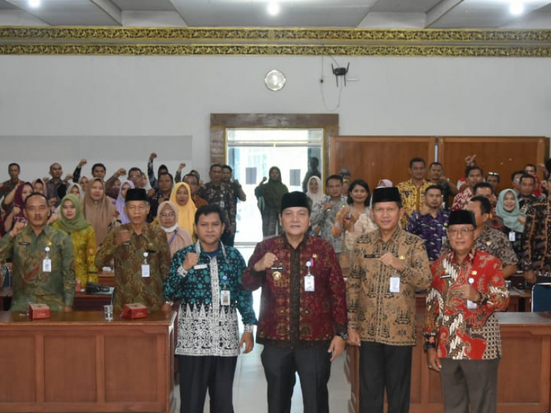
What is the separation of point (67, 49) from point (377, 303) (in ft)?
33.4

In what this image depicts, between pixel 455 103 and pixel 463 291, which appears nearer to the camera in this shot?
pixel 463 291

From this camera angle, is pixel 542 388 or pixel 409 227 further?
pixel 409 227

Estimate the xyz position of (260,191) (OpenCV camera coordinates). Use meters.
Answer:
(-0.23, -0.23, 12.27)

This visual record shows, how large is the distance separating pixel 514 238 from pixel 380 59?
6283mm

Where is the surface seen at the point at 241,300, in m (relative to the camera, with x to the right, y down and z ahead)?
(-0.20, 0.55, 4.62)

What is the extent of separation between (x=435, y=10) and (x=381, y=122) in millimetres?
2060

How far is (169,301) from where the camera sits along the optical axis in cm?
535

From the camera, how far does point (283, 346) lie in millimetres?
4472

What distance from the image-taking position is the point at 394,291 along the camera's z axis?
4.46 m

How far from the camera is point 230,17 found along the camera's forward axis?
12.4m

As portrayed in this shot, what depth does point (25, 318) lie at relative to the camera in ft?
18.3

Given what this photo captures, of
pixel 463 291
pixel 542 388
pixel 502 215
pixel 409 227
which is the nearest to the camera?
pixel 463 291

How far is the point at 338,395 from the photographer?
624 cm

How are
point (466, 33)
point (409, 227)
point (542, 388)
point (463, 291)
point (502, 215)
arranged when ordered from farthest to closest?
point (466, 33) > point (502, 215) > point (409, 227) > point (542, 388) > point (463, 291)

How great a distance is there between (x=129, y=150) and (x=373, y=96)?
422 centimetres

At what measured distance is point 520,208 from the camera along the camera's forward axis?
8.74 metres

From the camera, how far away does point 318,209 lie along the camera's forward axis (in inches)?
341

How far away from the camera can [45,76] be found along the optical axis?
13.3m

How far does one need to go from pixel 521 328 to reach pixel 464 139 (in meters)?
8.29

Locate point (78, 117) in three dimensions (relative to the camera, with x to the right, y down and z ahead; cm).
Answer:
(-329, -150, 1335)

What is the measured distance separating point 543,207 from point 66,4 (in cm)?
686
